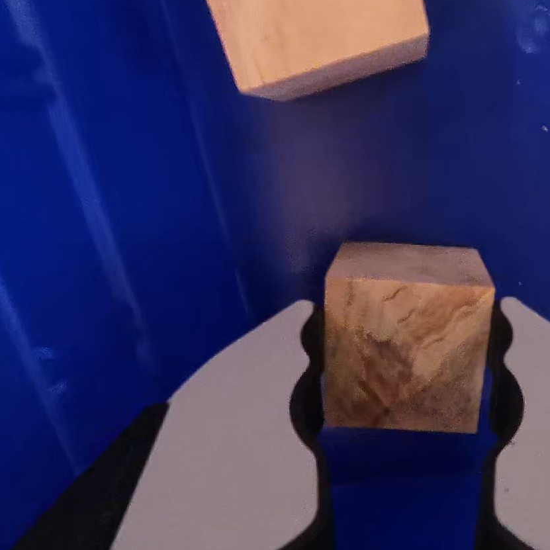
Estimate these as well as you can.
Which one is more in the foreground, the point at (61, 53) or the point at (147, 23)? the point at (61, 53)
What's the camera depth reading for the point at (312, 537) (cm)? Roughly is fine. 7cm
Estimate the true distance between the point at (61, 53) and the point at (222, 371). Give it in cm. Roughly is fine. 6cm
